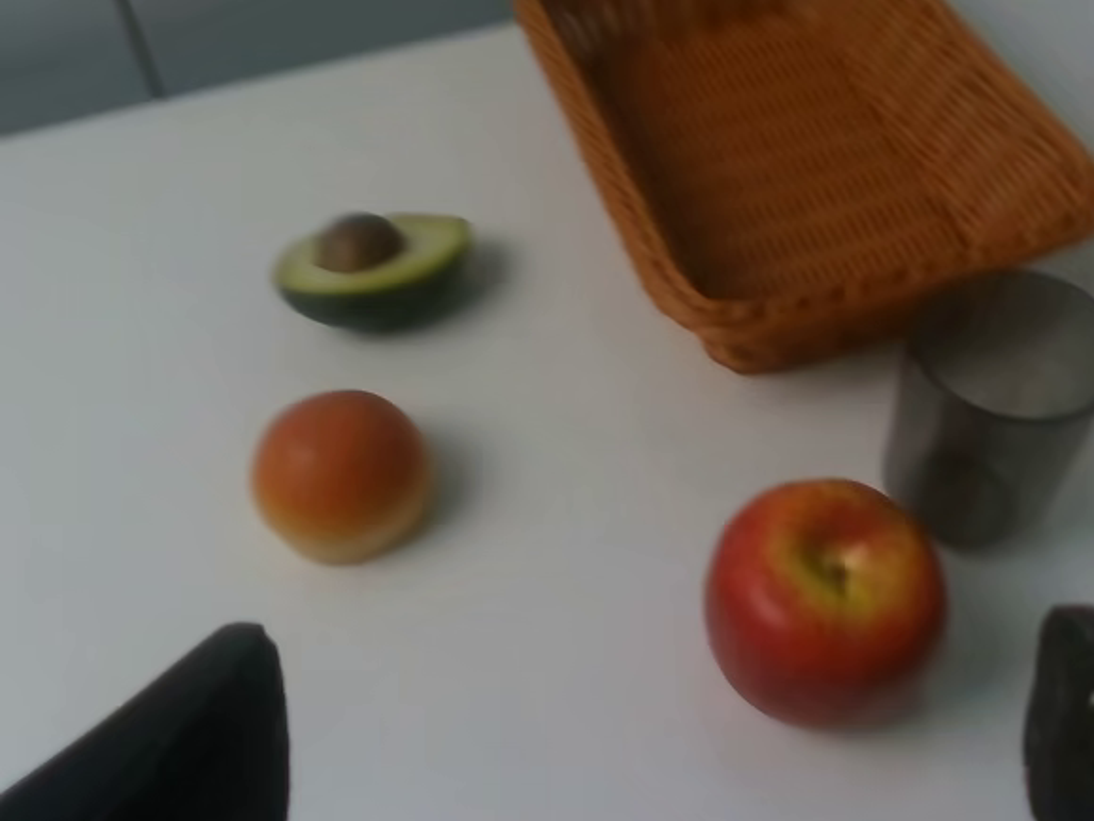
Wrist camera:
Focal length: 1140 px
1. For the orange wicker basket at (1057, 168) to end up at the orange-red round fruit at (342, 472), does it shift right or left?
Left.
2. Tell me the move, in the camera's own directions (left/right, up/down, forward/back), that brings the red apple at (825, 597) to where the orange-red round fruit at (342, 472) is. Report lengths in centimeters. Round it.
Left by 17 cm, up by 3 cm, forward by 6 cm.
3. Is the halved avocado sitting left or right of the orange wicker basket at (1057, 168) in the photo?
Left.
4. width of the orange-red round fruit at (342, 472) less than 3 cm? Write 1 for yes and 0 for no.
0
